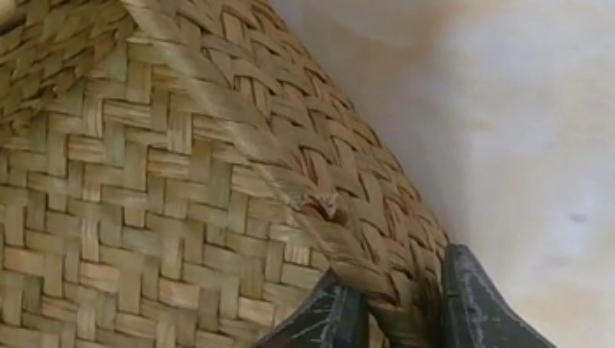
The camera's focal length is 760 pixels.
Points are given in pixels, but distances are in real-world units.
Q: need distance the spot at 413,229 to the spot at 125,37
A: Somewhere around 74 millimetres.
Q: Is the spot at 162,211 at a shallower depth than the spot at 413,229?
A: no
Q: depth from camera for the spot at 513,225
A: It's 172 millimetres away.
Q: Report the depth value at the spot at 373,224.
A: Its depth is about 129 millimetres.
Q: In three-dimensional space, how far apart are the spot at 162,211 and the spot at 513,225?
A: 79 millimetres or so.
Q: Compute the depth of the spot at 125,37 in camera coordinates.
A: I'd estimate 167 millimetres.
